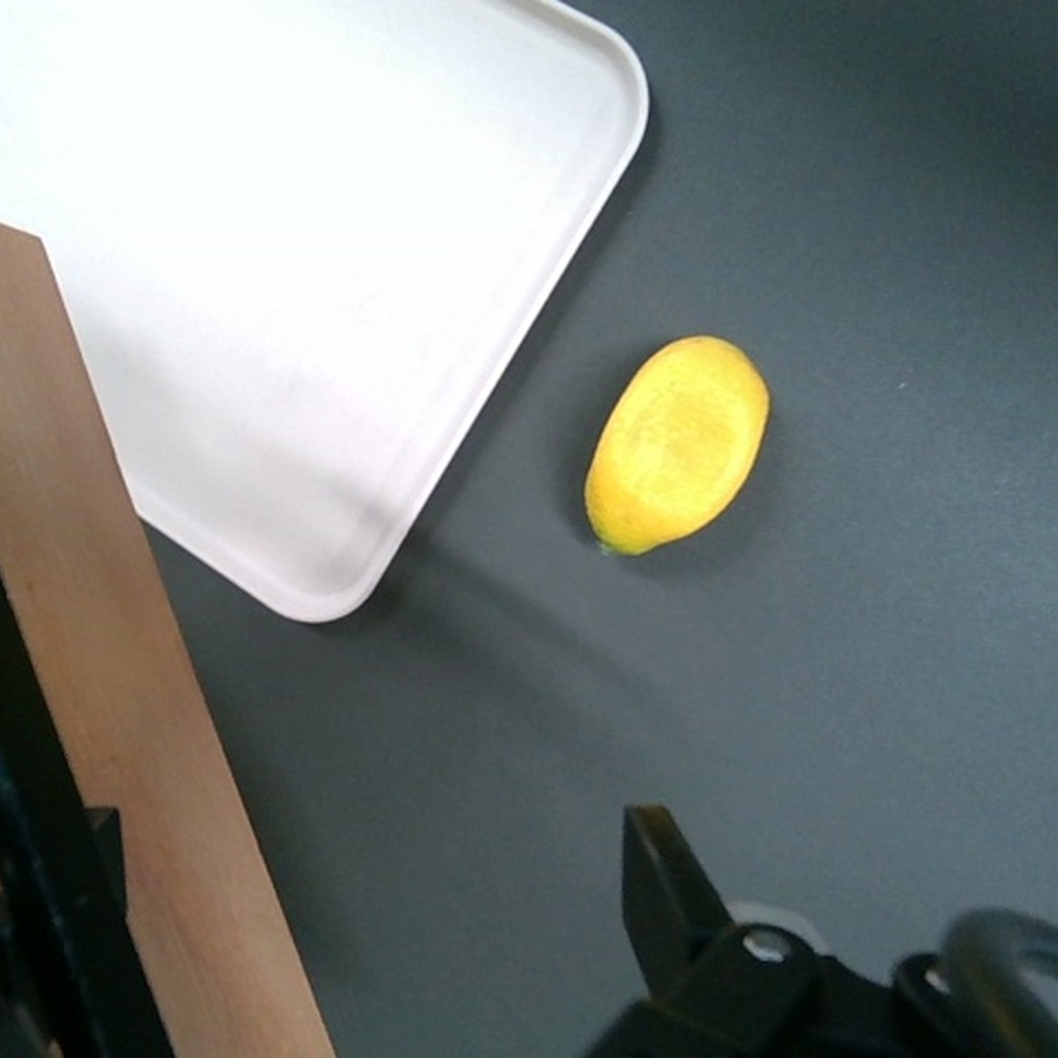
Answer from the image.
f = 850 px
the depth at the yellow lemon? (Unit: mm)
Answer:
301
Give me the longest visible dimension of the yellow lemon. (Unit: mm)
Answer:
83
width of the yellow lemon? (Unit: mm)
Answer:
51
